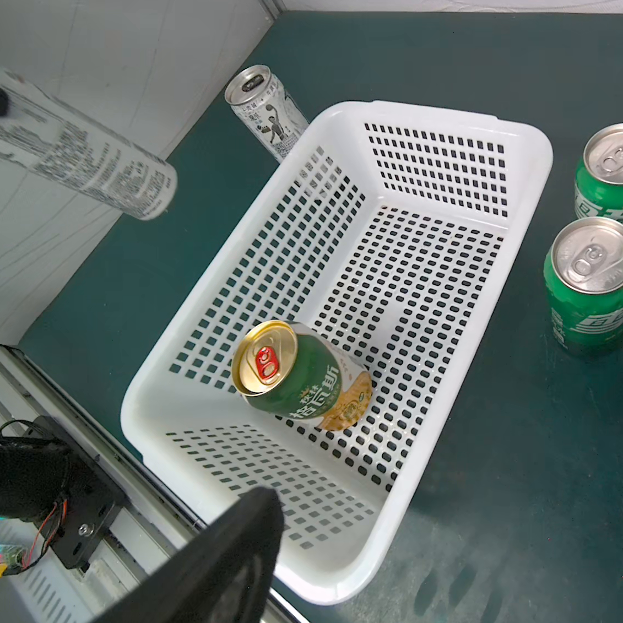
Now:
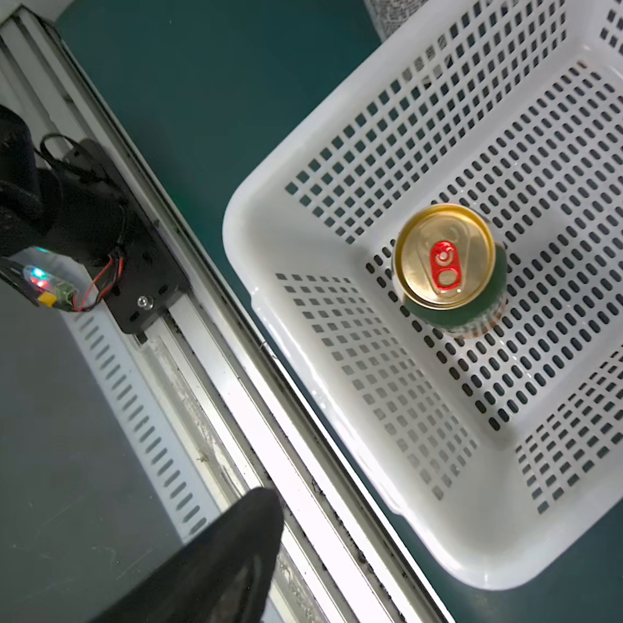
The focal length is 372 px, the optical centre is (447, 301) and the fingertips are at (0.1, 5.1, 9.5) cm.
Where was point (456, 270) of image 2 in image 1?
[274, 361]
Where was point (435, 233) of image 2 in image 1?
[257, 345]
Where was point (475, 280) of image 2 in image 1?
[288, 361]
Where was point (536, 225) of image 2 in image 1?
[382, 319]
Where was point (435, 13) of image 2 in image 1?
[250, 221]
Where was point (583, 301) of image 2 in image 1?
[430, 355]
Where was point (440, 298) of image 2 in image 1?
[267, 386]
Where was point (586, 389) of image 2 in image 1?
[451, 418]
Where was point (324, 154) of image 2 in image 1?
[195, 335]
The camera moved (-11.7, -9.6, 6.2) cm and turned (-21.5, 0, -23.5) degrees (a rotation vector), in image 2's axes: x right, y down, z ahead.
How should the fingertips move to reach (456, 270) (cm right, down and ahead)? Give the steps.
Same point in image 1: (274, 361)
Lens distortion: small
Without the rotation = (274, 361) rotated by (21.5, 0, 23.5) degrees = (285, 145)
Shift in x = 285 - 456 = -171 px
Pixels from centre = 285 - 447 = -162 px
Depth = (focal length * move right - pixels from centre * move ahead) / shift = (372 * (-11.7) - (-162) * 6.2) / (-171) = (-4352.4 - (-1004.4)) / (-171) = -3348 / (-171) = 19.6 cm
Right of the camera = (x - centre x) * depth / focal length = (456 - 447) * 19.6 / 372 = 0.5 cm
Down from the camera = (y - centre y) * depth / focal length = (270 - 301) * 19.6 / 372 = -1.6 cm
From the fingertips = (right, down, depth) - fingertips = (0.5, -1.6, 19.6) - (0.1, 5.1, 9.5) = (0.4, -6.7, 10.1) cm
Would closing now pinch that exact spot? no
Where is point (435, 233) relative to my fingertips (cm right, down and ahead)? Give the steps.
Same point in image 1: (257, 345)
Lens distortion: small
Without the rotation = (257, 345) rotated by (21.5, 0, 23.5) degrees = (272, 120)
Shift in x = 272 - 435 = -163 px
Pixels from centre = 272 - 447 = -175 px
Depth = (focal length * move right - pixels from centre * move ahead) / shift = (372 * (-11.7) - (-175) * 6.2) / (-163) = (-4352.4 - (-1085)) / (-163) = -3267.4 / (-163) = 20.0 cm
Right of the camera ~ -0.6 cm
Down from the camera ~ -3.4 cm
From the fingertips = (right, down, depth) - fingertips = (-0.6, -3.4, 20.0) - (0.1, 5.1, 9.5) = (-0.7, -8.5, 10.5) cm
Would closing now pinch that exact spot? no
